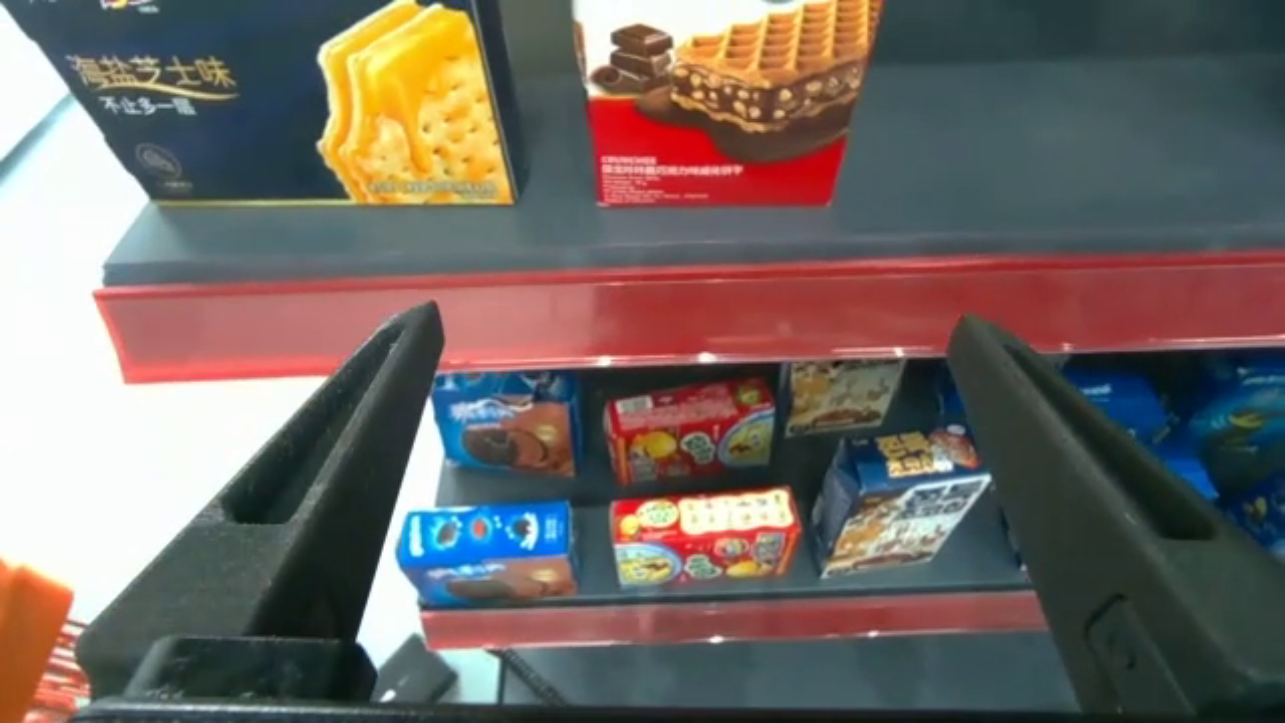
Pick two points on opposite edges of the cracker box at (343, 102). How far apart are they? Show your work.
True size ≈ 15.7 cm
Opposite edges: (81, 102), (496, 102)
Size in the image = 496 - 81 = 415 px
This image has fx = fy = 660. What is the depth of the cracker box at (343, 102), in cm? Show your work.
Depth = focal length × true size / size in the image = 660 × 15.7 / 415 = 25.0 cm
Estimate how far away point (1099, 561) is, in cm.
8.1
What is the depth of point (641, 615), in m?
0.57
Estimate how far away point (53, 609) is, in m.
0.34
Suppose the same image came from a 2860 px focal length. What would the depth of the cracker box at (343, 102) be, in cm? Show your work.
Depth = focal length × true size / size in the image = 2860 × 15.7 / 415 = 108.2 cm
